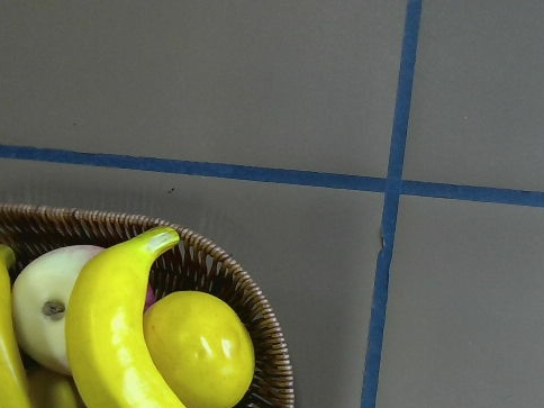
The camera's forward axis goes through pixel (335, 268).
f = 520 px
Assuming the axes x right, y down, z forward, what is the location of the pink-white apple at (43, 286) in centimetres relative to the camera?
(-17.0, 1.1, 30.3)
